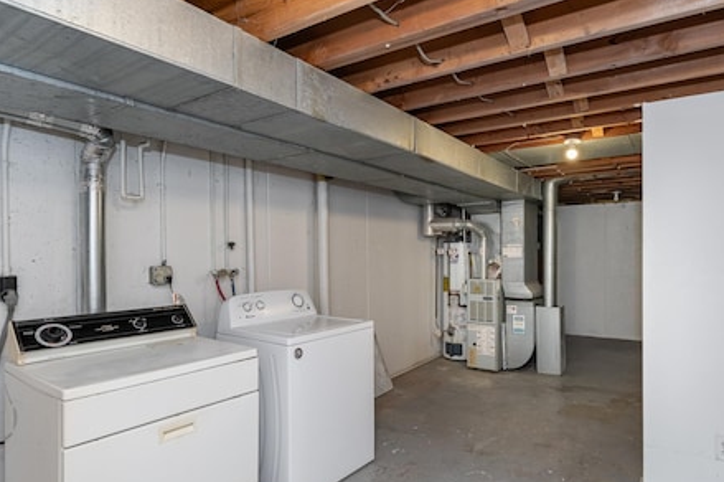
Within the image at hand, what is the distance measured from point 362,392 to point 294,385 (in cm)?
55

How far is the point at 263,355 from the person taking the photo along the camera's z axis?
8.14 ft

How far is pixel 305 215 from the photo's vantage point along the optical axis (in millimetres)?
3741

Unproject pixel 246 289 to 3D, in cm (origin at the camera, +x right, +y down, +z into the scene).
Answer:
(-78, 35, 321)

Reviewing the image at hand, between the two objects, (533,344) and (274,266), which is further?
(533,344)

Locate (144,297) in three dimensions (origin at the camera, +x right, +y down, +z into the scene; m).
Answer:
(-1.21, 0.33, 2.67)

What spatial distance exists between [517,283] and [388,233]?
1.59m

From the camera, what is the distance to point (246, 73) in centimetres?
183

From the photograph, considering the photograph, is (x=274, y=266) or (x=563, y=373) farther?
(x=563, y=373)

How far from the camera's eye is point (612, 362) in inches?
195

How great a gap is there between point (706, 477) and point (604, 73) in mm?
2260

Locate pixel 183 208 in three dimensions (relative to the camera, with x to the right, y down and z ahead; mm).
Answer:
(-1075, -196, 2881)

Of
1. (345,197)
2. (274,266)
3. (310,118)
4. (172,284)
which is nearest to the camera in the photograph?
(310,118)

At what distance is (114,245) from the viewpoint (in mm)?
2560

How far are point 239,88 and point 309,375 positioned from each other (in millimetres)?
1497

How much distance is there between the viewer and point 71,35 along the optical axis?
1.41 m

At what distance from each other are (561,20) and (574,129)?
5.30ft

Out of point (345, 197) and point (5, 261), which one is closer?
point (5, 261)

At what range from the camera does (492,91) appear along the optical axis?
2.57 metres

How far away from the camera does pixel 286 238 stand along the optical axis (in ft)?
11.7

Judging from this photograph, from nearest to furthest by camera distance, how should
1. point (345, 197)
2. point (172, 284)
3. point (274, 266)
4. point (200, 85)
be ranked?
point (200, 85) → point (172, 284) → point (274, 266) → point (345, 197)

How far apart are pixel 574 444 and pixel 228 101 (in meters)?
3.00

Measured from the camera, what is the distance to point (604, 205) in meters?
6.50
